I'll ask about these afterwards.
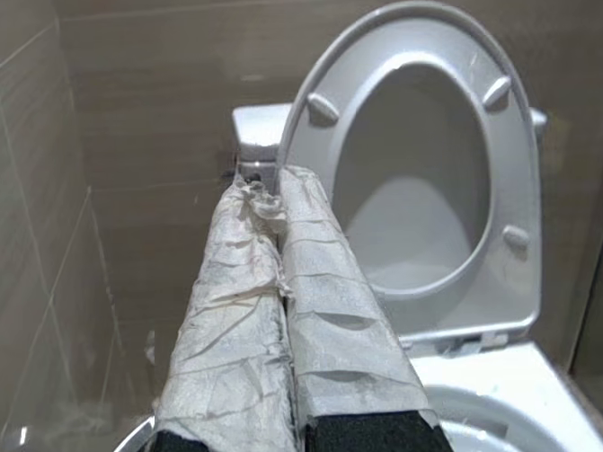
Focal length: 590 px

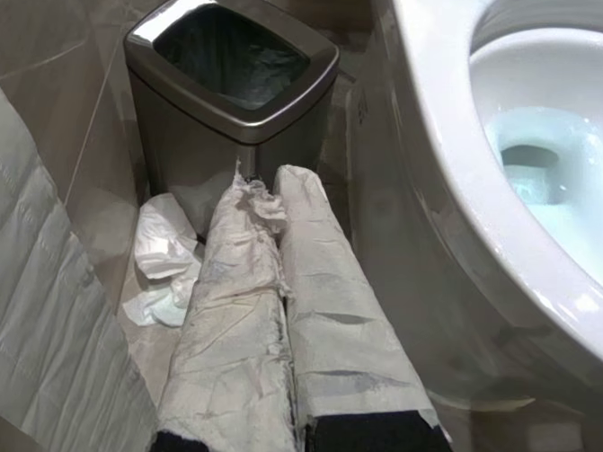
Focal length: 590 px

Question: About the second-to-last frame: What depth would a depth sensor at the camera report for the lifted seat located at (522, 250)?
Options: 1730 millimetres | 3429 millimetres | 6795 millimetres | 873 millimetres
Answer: 873 millimetres

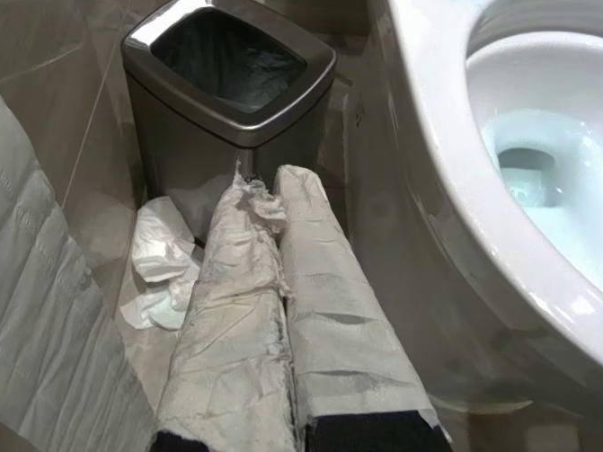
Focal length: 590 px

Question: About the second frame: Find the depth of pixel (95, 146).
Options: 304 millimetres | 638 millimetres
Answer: 638 millimetres

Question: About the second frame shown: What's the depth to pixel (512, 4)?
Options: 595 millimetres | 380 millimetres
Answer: 595 millimetres

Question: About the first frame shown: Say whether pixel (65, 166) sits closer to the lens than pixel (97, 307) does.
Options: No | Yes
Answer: Yes

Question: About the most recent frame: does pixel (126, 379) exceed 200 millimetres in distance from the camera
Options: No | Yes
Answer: Yes

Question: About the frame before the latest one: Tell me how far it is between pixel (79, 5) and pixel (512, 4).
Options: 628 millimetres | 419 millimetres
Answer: 419 millimetres

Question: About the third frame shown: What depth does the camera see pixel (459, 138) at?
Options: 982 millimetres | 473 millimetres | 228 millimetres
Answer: 473 millimetres

